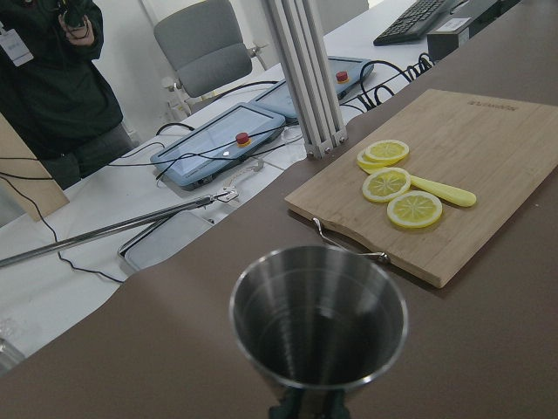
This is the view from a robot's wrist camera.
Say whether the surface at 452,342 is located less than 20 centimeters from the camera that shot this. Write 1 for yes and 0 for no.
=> 0
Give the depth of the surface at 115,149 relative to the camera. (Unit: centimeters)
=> Somewhere near 138.6 centimeters.
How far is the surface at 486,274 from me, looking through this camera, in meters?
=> Somewhere near 0.386 meters.
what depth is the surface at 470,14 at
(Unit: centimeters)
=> 100.8 centimeters.
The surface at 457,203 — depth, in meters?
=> The surface at 457,203 sits about 0.440 meters away.
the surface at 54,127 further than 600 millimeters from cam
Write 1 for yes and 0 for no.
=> 1
